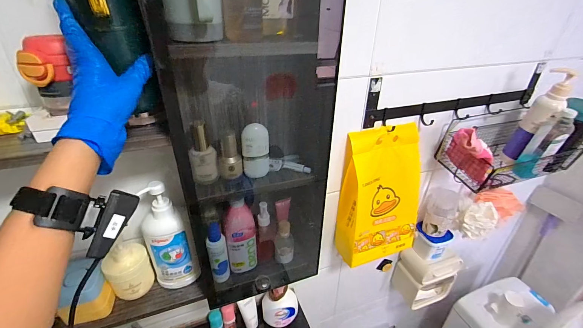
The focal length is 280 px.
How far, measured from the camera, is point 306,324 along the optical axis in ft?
2.627

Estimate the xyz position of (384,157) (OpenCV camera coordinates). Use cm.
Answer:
(23.2, -1.6, 69.8)

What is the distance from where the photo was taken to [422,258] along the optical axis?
0.925 meters

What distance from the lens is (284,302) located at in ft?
2.551

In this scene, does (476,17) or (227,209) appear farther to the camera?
(476,17)

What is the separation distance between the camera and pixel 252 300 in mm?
786

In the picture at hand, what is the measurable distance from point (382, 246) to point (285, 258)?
28.2 centimetres

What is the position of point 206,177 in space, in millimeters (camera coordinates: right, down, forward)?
(-147, 24, 483)

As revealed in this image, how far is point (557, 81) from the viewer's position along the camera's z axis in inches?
27.11

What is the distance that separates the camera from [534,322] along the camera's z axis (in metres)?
0.971

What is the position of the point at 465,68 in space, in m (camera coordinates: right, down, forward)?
(0.545, -0.300, 0.870)

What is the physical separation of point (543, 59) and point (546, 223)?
71.1 cm

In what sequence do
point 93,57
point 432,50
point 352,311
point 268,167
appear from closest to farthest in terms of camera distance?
point 93,57
point 268,167
point 432,50
point 352,311

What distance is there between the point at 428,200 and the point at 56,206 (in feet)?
2.995

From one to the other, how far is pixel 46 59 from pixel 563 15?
42.98 inches

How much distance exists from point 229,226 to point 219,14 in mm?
380

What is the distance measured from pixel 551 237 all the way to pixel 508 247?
0.158 m

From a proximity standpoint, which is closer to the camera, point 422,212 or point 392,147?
point 392,147

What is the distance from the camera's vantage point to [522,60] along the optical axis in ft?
2.593

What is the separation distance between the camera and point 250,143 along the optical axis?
47.7 centimetres

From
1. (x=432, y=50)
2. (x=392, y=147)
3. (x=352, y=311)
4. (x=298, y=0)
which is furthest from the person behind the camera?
(x=352, y=311)

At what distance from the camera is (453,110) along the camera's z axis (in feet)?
2.414

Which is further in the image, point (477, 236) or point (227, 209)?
point (477, 236)
